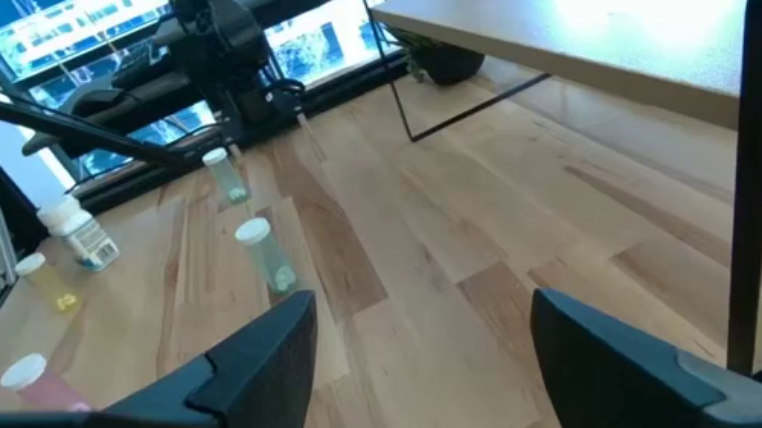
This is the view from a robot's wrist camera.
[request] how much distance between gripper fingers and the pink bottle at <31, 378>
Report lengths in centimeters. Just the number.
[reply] 33.2
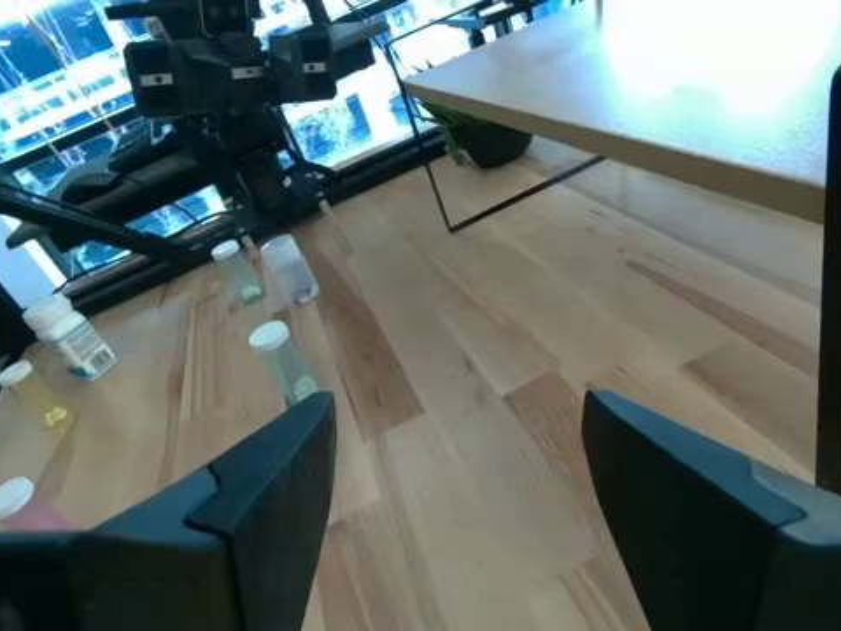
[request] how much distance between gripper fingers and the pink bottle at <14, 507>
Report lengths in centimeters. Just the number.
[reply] 33.3
